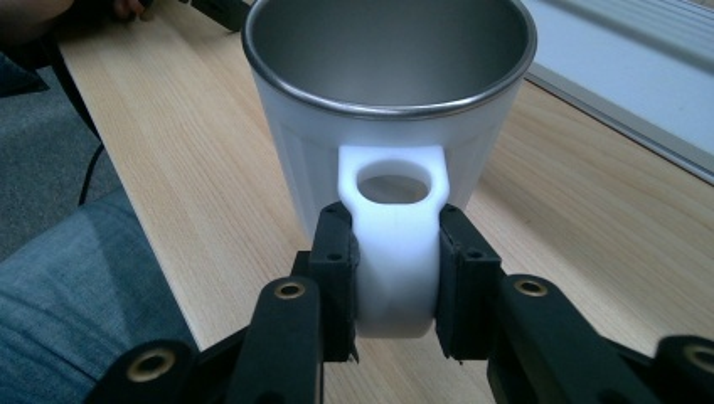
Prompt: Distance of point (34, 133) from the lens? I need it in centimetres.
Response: 111.0 cm

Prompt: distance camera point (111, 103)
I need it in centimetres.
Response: 24.4 cm

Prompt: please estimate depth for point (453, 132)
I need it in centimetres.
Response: 8.0 cm

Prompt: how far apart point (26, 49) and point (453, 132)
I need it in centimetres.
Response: 37.0 cm

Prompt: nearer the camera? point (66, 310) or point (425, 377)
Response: Point (425, 377)

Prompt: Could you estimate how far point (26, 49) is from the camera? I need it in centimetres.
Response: 29.1 cm

